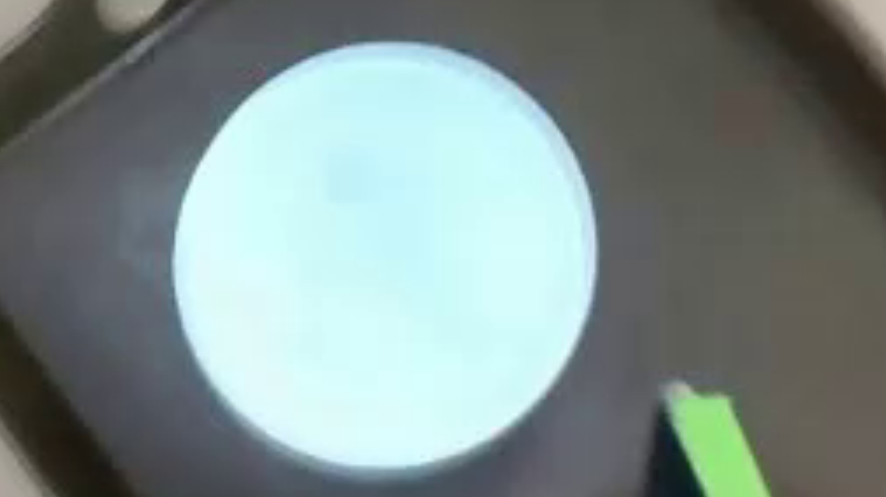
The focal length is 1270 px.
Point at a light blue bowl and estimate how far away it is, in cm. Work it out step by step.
Location: (379, 257)
Edge pixels: (385, 43), (385, 470)
Size in pixels = 470 − 43 = 427 px
True size ≈ 11.8 cm
Depth = focal length × true size ÷ size in pixels = 1270 × 11.8 ÷ 427 = 35.1 cm
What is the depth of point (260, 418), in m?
0.331
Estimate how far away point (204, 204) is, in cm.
34.8
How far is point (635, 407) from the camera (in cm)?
37.5
